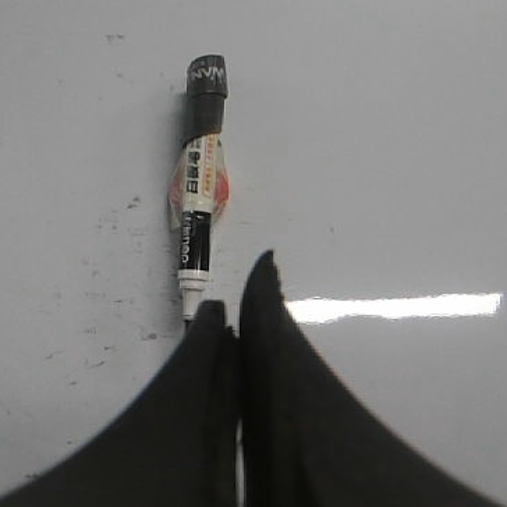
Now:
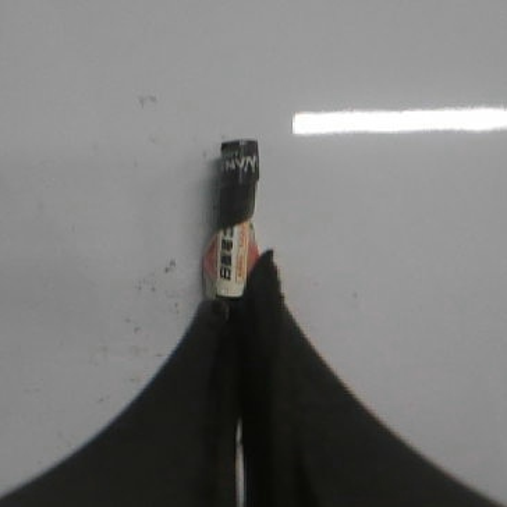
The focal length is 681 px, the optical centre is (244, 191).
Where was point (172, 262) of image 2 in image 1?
[136, 198]
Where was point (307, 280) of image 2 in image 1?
[281, 212]
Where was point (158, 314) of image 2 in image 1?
[119, 254]
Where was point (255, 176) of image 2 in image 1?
[222, 89]
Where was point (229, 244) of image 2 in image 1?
[195, 156]
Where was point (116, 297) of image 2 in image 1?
[74, 237]
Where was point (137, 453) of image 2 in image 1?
on the gripper
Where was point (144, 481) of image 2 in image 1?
on the gripper
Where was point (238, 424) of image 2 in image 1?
on the gripper
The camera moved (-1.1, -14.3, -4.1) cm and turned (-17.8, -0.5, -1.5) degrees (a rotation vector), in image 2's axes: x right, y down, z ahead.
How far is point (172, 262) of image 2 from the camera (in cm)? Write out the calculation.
In image 1: (136, 198)
Lens distortion: small
With the camera's turn undone = (136, 198) rotated by (17.8, 0.5, 1.5) degrees = (140, -23)
Disparity in y = -23 - 262 = -285 px
Pixels from centre = -23 - 191 = -214 px
Depth = (focal length * move down - pixels from centre * move ahead) / disparity = (681 * (-14.3) - (-214) * (-4.1)) / (-285) = (-9738.3 - 877.4) / (-285) = -10615.7 / (-285) = 37.2 cm
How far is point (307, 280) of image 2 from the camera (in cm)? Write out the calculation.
In image 1: (281, 212)
Lens distortion: small
With the camera's turn undone = (281, 212) rotated by (17.8, 0.5, 1.5) degrees = (291, -4)
Disparity in y = -4 - 280 = -284 px
Pixels from centre = -4 - 191 = -195 px
Depth = (focal length * move down - pixels from centre * move ahead) / disparity = (681 * (-14.3) - (-195) * (-4.1)) / (-284) = (-9738.3 - 799.5) / (-284) = -10537.8 / (-284) = 37.1 cm
